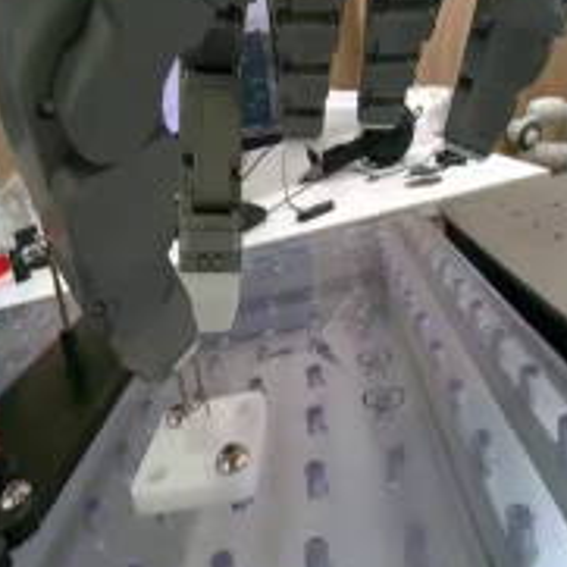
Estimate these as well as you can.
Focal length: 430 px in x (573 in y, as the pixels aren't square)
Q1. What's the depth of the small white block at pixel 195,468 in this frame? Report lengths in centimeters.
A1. 13

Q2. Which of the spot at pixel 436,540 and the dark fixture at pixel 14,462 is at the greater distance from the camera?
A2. dark fixture at pixel 14,462

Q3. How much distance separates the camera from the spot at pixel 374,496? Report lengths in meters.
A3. 0.12

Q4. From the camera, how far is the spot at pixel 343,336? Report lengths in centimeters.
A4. 20

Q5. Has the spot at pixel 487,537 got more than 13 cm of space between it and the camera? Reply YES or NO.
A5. NO

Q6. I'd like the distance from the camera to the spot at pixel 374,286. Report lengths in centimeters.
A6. 24

